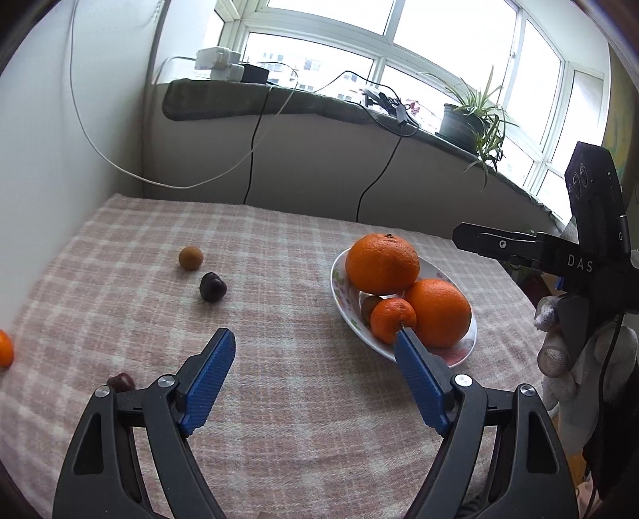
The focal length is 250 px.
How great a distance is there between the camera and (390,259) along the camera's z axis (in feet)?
0.698

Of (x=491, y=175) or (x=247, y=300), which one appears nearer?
(x=247, y=300)

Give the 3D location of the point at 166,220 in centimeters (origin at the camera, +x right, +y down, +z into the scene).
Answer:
(-20.6, -6.2, 29.3)

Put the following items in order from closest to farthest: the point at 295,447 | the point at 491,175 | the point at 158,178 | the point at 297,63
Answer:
1. the point at 295,447
2. the point at 158,178
3. the point at 491,175
4. the point at 297,63

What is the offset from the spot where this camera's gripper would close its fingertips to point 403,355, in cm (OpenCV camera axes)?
(4.1, 0.6, -2.9)

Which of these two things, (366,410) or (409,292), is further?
(409,292)

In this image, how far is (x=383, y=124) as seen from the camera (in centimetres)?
42.2

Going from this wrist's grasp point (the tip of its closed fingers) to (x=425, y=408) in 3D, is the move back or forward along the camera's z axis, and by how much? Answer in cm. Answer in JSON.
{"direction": "back", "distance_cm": 5.9}

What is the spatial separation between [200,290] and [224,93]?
37.5cm

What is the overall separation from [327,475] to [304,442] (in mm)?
30

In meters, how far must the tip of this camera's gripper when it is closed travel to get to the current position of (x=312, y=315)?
0.106

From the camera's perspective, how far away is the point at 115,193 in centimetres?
30.7

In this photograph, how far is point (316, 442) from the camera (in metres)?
0.139

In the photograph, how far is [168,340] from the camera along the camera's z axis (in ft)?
0.557

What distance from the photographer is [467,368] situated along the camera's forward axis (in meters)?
0.214

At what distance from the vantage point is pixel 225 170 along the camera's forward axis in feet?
1.421

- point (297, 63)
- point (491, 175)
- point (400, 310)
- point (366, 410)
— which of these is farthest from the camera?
point (297, 63)

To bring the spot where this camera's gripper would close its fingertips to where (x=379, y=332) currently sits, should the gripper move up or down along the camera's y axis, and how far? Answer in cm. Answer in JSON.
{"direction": "down", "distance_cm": 2.0}

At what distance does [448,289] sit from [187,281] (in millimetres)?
254

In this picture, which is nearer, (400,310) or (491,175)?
(400,310)

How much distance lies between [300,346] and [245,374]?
5.5 centimetres

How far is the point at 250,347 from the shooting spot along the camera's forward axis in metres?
0.191

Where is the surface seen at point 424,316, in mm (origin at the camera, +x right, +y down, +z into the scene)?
(98, 46, 201)

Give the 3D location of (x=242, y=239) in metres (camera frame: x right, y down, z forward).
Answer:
(-0.090, -0.032, 0.298)

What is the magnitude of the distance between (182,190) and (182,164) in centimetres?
5.7

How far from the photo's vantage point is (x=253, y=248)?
0.962 ft

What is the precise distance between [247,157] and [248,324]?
343 mm
